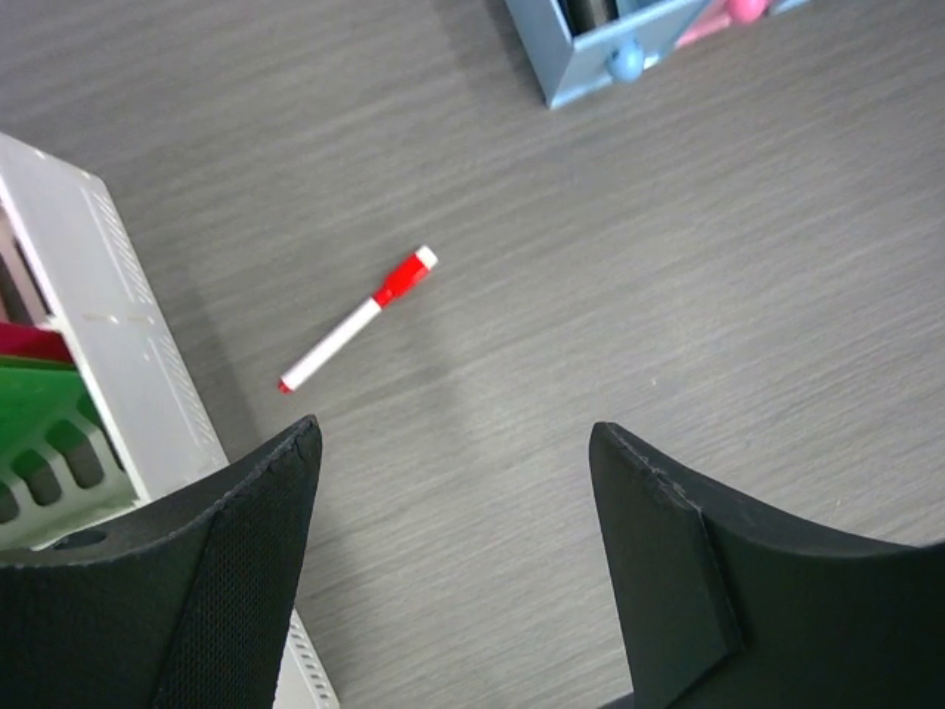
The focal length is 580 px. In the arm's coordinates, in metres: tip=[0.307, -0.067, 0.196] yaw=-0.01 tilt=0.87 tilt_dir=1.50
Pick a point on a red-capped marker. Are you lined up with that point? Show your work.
Red-capped marker: at (418, 265)
Where the gripper would land, going straight down: (441, 385)
Error right in the image ≈ -0.013 m
Error up in the image ≈ 0.067 m
Image right, in the arm's axes = (cos(yaw), sin(yaw)) = (cos(-0.01), sin(-0.01)) = (1.000, -0.010)
Image up, in the arm's axes = (-sin(yaw), cos(yaw)) = (0.010, 1.000)
Move = error right × image right + error up × image up = -0.013 × (1.000, -0.010) + 0.067 × (0.010, 1.000) = (-0.012, 0.067) m
Goal = tip + move = (0.307, -0.067) + (-0.012, 0.067) = (0.295, 0.000) m
Distance to move = √((-0.012)² + 0.067²) = 0.068 m
Lined up (within 0.02 m)? 0.068 ≥ 0.02, so no
